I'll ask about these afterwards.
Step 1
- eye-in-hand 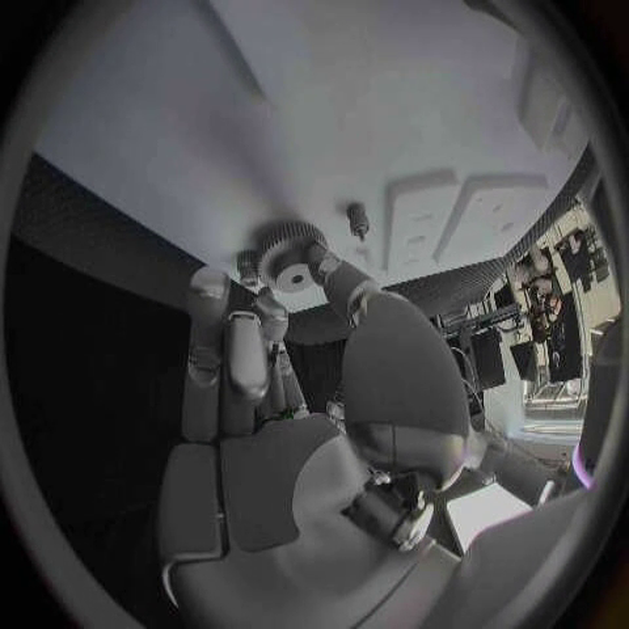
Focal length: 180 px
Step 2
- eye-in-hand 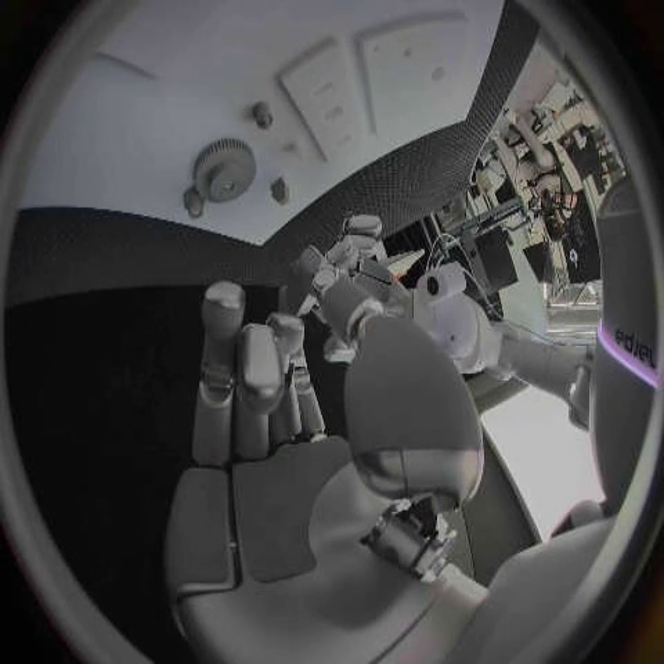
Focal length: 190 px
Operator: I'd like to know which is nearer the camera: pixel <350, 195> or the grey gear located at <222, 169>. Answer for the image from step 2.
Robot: Looks like the grey gear located at <222, 169>.
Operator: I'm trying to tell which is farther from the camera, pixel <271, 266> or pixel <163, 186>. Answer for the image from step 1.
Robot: Pixel <271, 266> is farther.
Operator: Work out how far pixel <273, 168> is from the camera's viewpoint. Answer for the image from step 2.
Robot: Somewhere near 17cm.
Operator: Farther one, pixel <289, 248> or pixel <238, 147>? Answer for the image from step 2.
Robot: Pixel <289, 248> is the farther one.
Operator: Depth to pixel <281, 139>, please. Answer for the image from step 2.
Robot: About 14cm.
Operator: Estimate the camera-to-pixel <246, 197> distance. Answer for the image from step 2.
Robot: 19cm, roughly.
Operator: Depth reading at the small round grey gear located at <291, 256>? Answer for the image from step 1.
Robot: About 13cm.
